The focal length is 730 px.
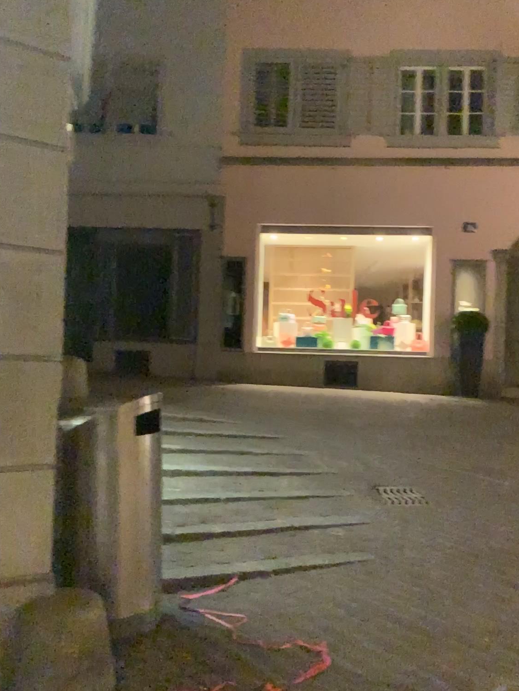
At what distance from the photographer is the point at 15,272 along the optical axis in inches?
125

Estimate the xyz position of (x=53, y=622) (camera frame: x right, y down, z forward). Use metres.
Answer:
(-0.85, 1.15, 3.06)

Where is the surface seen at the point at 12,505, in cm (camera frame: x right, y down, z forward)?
(-106, 69, 317)

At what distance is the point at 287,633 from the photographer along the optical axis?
11.8 feet

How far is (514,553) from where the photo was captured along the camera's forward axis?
14.9 ft

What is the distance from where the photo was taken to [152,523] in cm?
374

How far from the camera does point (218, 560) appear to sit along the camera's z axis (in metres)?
4.46

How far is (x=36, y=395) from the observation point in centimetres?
323

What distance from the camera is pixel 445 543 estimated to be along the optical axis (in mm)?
4728

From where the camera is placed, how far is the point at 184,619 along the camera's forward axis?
148 inches

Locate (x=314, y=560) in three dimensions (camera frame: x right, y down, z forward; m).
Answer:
(0.34, 1.32, 4.48)

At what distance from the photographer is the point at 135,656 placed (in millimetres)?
3398
